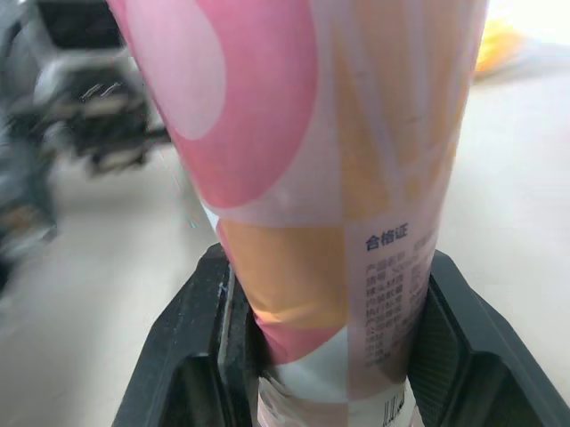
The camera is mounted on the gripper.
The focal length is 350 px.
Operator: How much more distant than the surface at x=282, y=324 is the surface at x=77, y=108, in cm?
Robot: 11.7 cm
